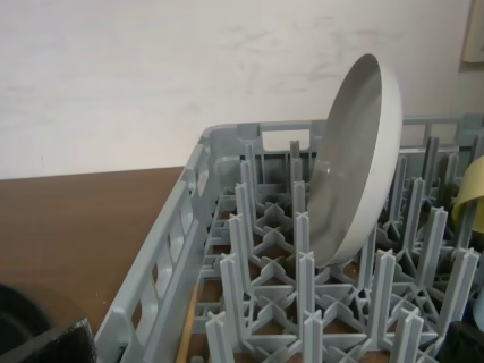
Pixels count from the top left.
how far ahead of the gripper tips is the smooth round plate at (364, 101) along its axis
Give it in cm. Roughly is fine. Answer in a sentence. The approach depth from the fingertips to the smooth round plate at (364, 101) is about 27 centimetres.
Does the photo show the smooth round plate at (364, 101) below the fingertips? No.
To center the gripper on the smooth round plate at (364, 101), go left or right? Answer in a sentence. Aligning the TCP with the smooth round plate at (364, 101) requires a shift to the right.
